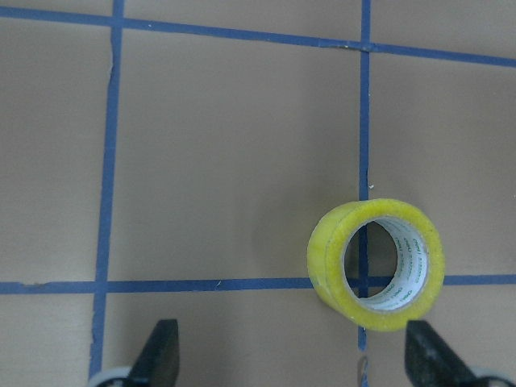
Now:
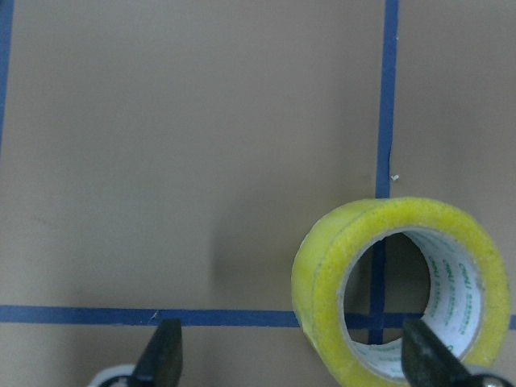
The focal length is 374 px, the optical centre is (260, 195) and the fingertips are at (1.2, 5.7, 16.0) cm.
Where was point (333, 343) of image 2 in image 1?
[339, 290]
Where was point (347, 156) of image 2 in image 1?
[339, 174]
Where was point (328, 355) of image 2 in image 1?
[339, 301]
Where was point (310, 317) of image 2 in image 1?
[324, 274]
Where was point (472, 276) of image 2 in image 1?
[421, 246]
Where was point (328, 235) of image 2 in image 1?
[332, 223]
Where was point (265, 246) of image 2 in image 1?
[288, 234]
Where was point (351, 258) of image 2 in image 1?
[347, 237]
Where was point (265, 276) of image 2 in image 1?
[289, 255]
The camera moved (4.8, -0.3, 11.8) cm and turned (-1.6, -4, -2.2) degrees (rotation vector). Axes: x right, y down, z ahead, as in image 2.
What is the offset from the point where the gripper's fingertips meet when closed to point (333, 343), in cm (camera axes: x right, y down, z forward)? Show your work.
Match in image 1: (339, 290)
Lens distortion: small
Without the rotation = (339, 290) rotated by (1.6, 4, 2.2) degrees = (363, 284)
Shift in y = 284 - 343 = -59 px
Pixels from centre = 284 - 195 = 89 px
Depth = (focal length * move down - pixels from centre * move ahead) / shift = (374 * (-0.3) - 89 * 11.8) / (-59) = (-112.2 - 1050.2) / (-59) = -1162.4 / (-59) = 19.7 cm
Right of the camera = (x - centre x) * depth / focal length = (333 - 260) * 19.7 / 374 = 3.8 cm
Down from the camera = (y - centre y) * depth / focal length = (343 - 195) * 19.7 / 374 = 7.8 cm
Offset = (right, down, depth) - fingertips = (3.8, 7.8, 19.7) - (1.2, 5.7, 16.0) = (2.6, 2.1, 3.7) cm
If I closed now, would that point be between the fingertips? no
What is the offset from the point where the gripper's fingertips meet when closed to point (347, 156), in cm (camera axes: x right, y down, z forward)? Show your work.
Match in image 1: (339, 174)
Lens distortion: small
Without the rotation = (339, 174) rotated by (1.6, 4, 2.2) degrees = (368, 167)
Shift in x = 368 - 347 = 21 px
Pixels from centre = 368 - 260 = 108 px
Depth = (focal length * move right - pixels from centre * move ahead) / shift = (374 * 4.8 - 108 * 11.8) / 21 = (1795.2 - 1274.4) / 21 = 520.8 / 21 = 24.8 cm
Right of the camera = (x - centre x) * depth / focal length = (347 - 260) * 24.8 / 374 = 5.8 cm
Down from the camera = (y - centre y) * depth / focal length = (156 - 195) * 24.8 / 374 = -2.6 cm
Offset = (right, down, depth) - fingertips = (5.8, -2.6, 24.8) - (1.2, 5.7, 16.0) = (4.6, -8.3, 8.8) cm
If I closed now, would that point be between the fingertips? no
